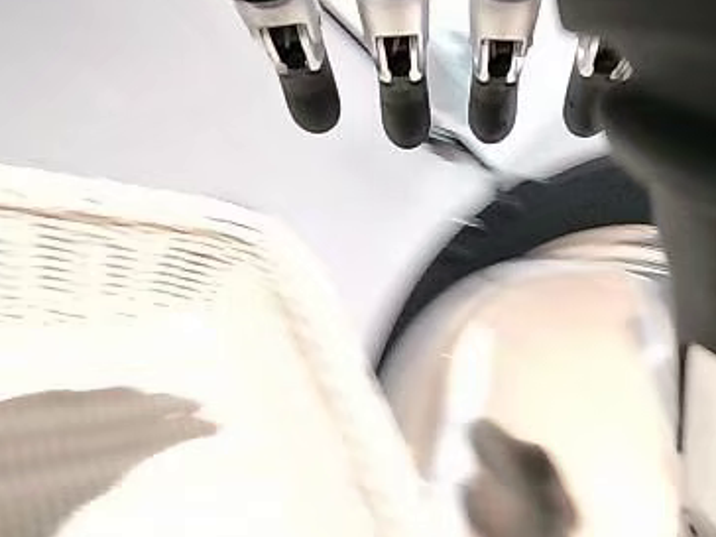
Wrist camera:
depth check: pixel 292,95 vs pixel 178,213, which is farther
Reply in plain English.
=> Of pixel 292,95 and pixel 178,213, the one farther from the camera is pixel 178,213.
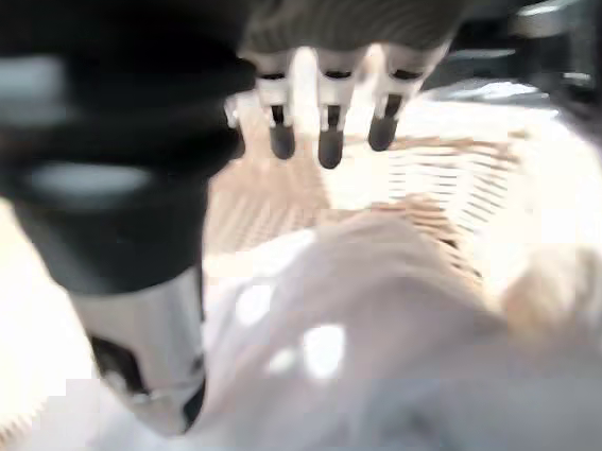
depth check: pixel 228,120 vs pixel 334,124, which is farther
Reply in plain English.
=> Of pixel 228,120 and pixel 334,124, the one farther from the camera is pixel 334,124.
